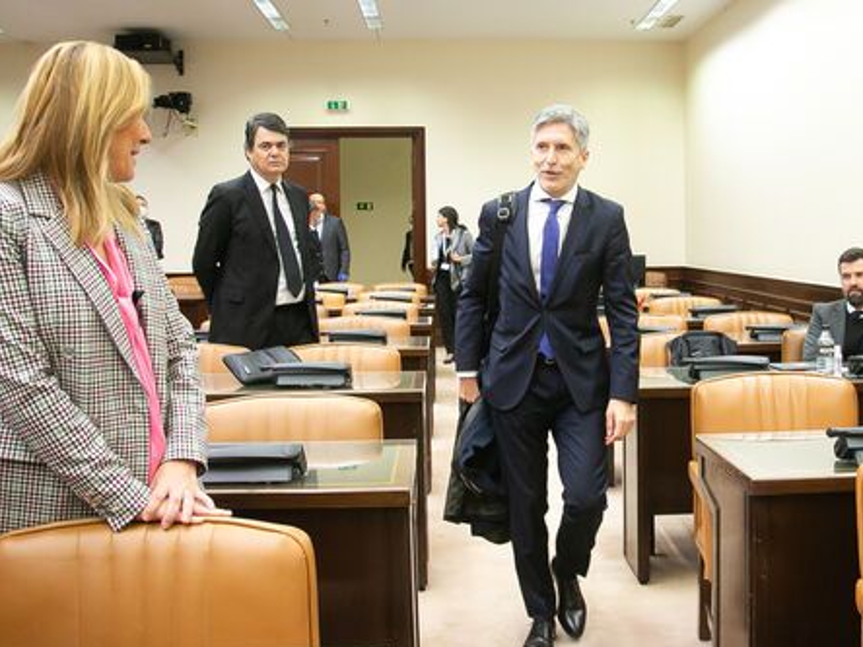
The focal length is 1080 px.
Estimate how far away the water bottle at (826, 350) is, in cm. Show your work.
Opposite edges: (826, 326), (826, 373)
True size ~ 19.9 cm
Size in pixels = 373 - 326 = 47 px
Distance from the camera = focal length * true size / size in pixels = 1080 * 19.9 / 47 = 457.3 cm
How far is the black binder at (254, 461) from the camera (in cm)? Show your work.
Opposite edges: (206, 463), (306, 463)
True size ~ 20.0 cm
Size in pixels = 306 - 206 = 100 px
Distance from the camera = focal length * true size / size in pixels = 1080 * 20.0 / 100 = 216.0 cm
